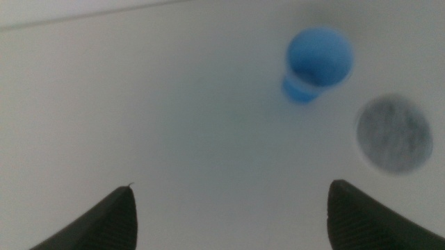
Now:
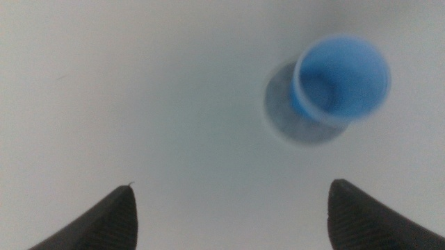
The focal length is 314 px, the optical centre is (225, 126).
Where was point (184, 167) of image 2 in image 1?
[281, 169]
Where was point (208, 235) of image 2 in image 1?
[294, 232]
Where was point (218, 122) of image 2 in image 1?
[315, 138]
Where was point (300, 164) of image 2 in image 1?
[382, 186]
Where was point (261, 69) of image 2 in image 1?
[357, 101]
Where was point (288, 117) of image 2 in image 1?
[375, 144]
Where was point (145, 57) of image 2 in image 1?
[263, 77]
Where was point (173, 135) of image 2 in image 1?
[276, 142]
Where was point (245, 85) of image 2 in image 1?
[341, 112]
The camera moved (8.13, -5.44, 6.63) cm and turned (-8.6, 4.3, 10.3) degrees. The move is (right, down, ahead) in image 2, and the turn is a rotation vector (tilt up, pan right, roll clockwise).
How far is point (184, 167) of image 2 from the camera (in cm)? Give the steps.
Same point in image 1: (281, 169)
Lens distortion: small
Without the rotation = (281, 169) rotated by (8.6, -4.3, -10.3) degrees = (259, 113)
Shift in x = 259 − 184 = 75 px
Pixels from centre = 259 − 225 = 34 px
Depth = (focal length × move right − pixels from centre × move ahead) / shift = (314 × 8.13 − 34 × 6.63) / 75 = (2552.82 − 225.42) / 75 = 2327.4 / 75 = 31.0 cm
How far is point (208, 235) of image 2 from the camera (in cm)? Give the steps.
Same point in image 1: (294, 232)
Lens distortion: small
Without the rotation = (294, 232) rotated by (8.6, -4.3, -10.3) degrees = (281, 170)
Shift in x = 281 − 208 = 73 px
Pixels from centre = 281 − 225 = 56 px
Depth = (focal length × move right − pixels from centre × move ahead) / shift = (314 × 8.13 − 56 × 6.63) / 73 = (2552.82 − 371.28) / 73 = 2181.54 / 73 = 29.9 cm
